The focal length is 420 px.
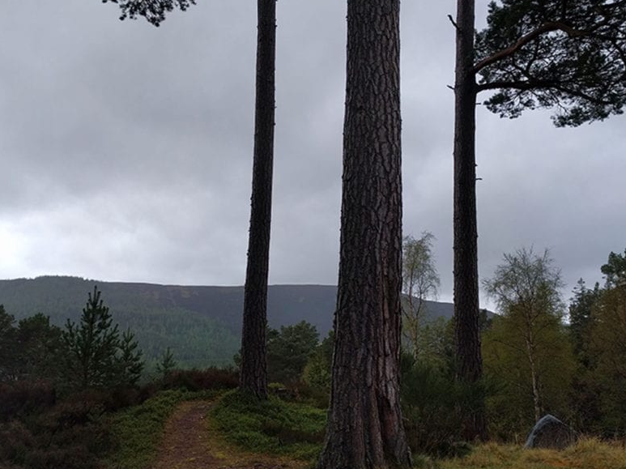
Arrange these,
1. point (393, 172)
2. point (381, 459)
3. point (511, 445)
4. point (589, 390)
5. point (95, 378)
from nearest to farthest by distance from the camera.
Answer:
point (381, 459) < point (393, 172) < point (511, 445) < point (95, 378) < point (589, 390)

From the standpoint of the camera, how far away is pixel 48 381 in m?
9.77

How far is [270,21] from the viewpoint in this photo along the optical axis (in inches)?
378

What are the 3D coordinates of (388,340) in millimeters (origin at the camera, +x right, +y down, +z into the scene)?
(701, 999, 3930)

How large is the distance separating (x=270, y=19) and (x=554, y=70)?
19.5 ft

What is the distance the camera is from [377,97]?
440 centimetres

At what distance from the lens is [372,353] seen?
3824mm

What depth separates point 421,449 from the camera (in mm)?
4735

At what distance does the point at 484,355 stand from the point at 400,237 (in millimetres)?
21734

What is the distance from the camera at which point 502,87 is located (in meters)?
8.29

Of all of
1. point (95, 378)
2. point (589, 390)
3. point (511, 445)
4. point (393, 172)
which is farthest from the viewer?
point (589, 390)

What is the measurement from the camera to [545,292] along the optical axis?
2062 centimetres

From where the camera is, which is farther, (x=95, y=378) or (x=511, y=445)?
(x=95, y=378)

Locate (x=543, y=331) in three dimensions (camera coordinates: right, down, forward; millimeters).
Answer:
(11112, 4723, 20560)

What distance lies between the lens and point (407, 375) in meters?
6.27

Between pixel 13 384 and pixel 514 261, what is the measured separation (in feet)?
68.1

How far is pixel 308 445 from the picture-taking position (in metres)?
5.73

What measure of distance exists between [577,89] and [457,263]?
4065 mm

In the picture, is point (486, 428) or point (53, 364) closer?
point (486, 428)

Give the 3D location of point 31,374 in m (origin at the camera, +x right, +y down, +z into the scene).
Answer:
(-17.73, 8.82, 25.35)

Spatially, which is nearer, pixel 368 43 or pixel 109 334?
pixel 368 43

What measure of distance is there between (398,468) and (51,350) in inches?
1126

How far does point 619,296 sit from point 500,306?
4.86 metres
